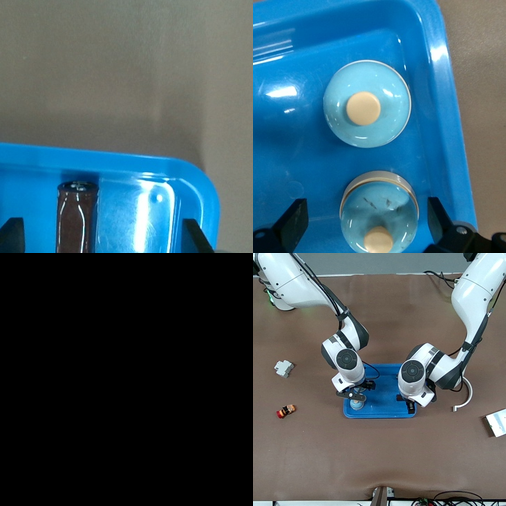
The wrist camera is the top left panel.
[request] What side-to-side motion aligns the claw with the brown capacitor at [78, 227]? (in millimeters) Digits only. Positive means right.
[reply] -18
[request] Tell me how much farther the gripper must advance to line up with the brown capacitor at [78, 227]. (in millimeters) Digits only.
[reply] 19
